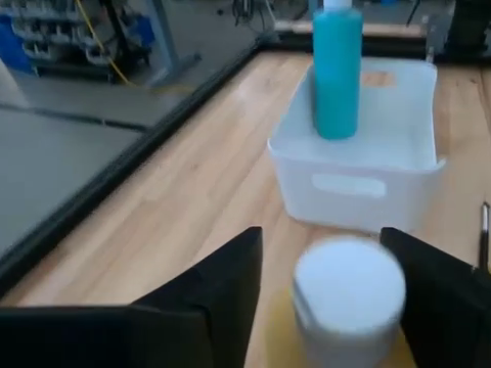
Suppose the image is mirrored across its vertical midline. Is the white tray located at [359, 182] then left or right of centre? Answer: Left
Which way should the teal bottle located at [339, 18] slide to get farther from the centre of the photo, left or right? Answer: Right
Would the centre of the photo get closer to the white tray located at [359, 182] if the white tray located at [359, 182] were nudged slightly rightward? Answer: No
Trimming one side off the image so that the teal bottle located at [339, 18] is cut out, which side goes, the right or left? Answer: Right
